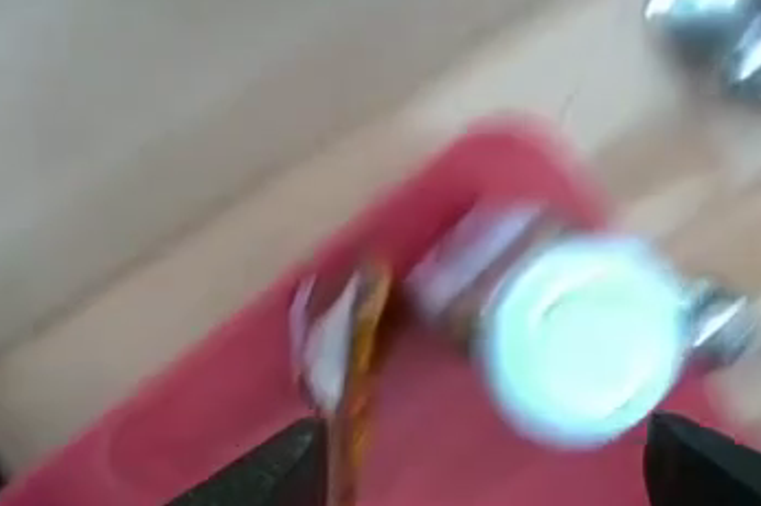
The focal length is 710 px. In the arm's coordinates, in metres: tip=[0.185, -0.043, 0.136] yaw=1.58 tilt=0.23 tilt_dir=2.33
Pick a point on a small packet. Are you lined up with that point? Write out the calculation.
Small packet: pixel (338, 349)
Going straight down, the gripper lands at: (382, 294)
Error right in the picture ≈ -0.017 m
Error up in the picture ≈ -0.013 m
Picture right, in the arm's axes = (cos(yaw), sin(yaw)) = (cos(1.58), sin(1.58)) = (-0.009, 1.000)
Picture up, in the arm's axes = (-sin(yaw), cos(yaw)) = (-1.000, -0.009)
Move = error right × picture right + error up × picture up = -0.017 × (-0.009, 1.000) + (-0.013) × (-1.000, -0.009) = (0.013, -0.017) m
Goal = tip + move = (0.185, -0.043) + (0.013, -0.017) = (0.198, -0.060) m
Distance to move = √(0.013² + (-0.017)²) = 0.021 m
Lined up (within 0.02 m)? 0.021 ≥ 0.02, so no
